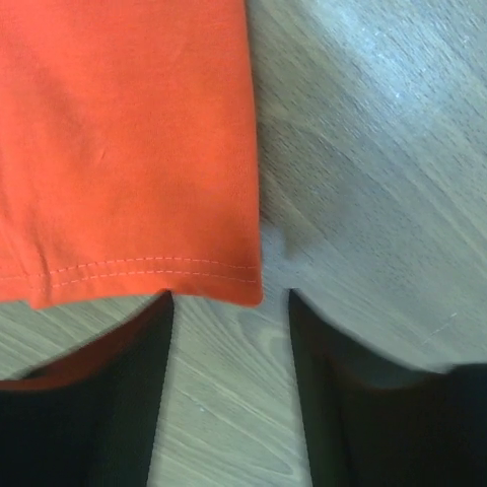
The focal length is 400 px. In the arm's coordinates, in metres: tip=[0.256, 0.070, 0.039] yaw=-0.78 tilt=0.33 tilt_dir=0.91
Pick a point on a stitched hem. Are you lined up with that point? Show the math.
Stitched hem: pixel (120, 266)
Spot straight below the gripper: (232, 275)
Error right in the image ≈ -0.045 m
Error up in the image ≈ 0.002 m
Image right, in the arm's axes = (cos(yaw), sin(yaw)) = (cos(-0.78), sin(-0.78)) = (0.711, -0.703)
Image up, in the arm's axes = (-sin(yaw), cos(yaw)) = (0.703, 0.711)
Move = error right · image right + error up · image up = -0.045 · (0.711, -0.703) + 0.002 · (0.703, 0.711) = (-0.031, 0.033) m
New position = tip + move = (0.256, 0.070) + (-0.031, 0.033) = (0.225, 0.103) m
Length of the move = √((-0.031)² + 0.033²) = 0.045 m
Lined up (within 0.02 m)? 0.045 ≥ 0.02, so no
